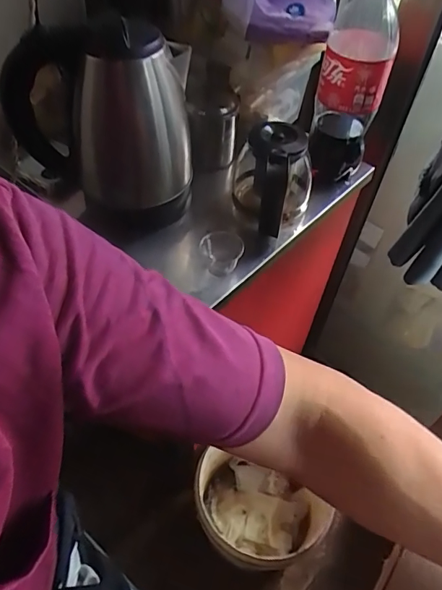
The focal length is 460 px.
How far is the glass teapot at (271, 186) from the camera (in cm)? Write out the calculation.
Edges: (273, 120), (274, 237)
Real size: about 15.9 cm
Size in pixels = sqrt((274 - 273)^2 + (237 - 120)^2) = 117 px
Distance from the camera = focal length * real size / size in pixels = 460 * 15.9 / 117 = 62.5 cm
